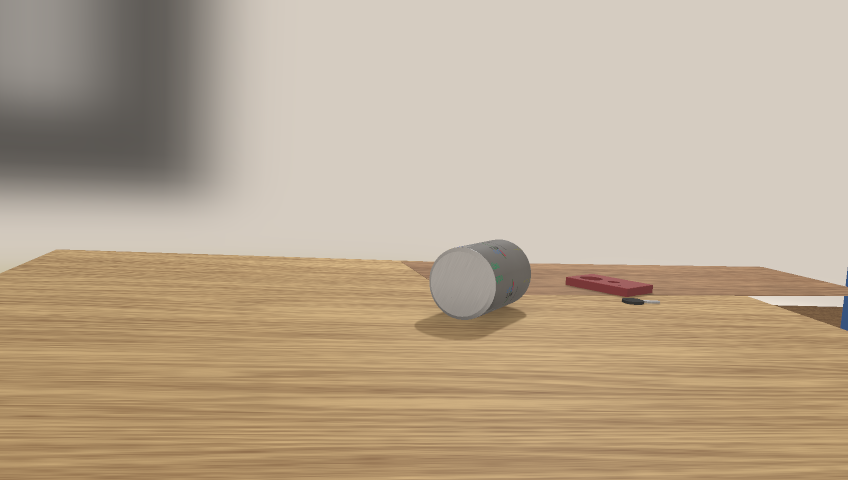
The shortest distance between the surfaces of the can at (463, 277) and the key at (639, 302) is 14.3 cm.
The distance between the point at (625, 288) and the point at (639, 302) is 4.8 cm.
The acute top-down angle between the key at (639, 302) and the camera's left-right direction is 8°.
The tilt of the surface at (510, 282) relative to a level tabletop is 89°.
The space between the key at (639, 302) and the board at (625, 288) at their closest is 2.1 cm.
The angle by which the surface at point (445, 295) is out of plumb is 0°.
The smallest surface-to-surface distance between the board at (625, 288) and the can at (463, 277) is 17.2 cm.
